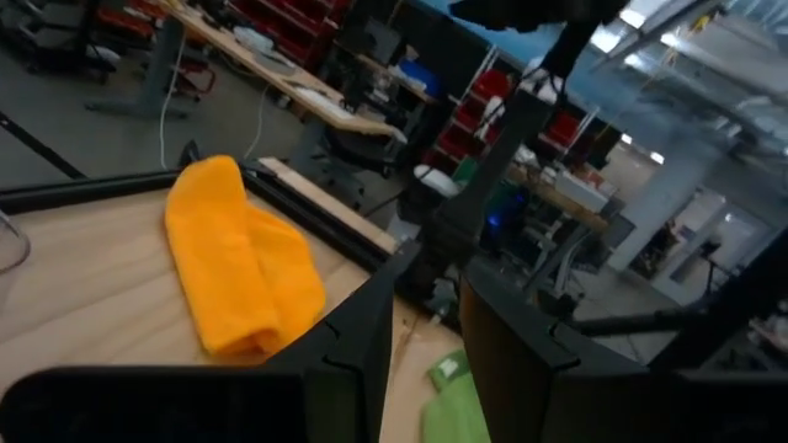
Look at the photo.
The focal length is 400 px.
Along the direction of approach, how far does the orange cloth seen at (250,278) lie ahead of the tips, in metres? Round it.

Around 0.29 m.

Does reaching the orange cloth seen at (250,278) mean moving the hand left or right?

Left.

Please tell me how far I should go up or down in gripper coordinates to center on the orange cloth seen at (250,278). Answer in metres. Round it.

Down by 0.15 m.

